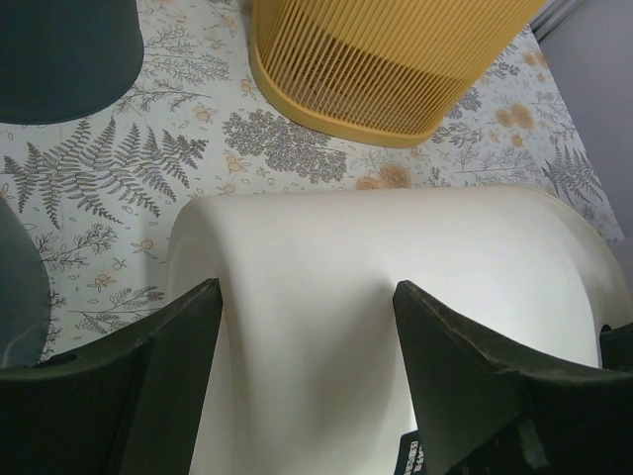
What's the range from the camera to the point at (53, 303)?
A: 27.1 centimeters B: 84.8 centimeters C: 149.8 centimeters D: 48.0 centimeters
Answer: A
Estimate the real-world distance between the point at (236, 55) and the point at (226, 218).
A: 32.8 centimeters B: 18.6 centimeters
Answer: A
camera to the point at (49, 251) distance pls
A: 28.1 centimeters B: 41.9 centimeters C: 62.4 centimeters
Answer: A
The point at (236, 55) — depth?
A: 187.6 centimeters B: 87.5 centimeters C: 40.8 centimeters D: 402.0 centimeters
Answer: C
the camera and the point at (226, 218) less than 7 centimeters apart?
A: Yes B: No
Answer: B
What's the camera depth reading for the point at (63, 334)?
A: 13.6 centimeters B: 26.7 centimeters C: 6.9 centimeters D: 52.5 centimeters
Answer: B
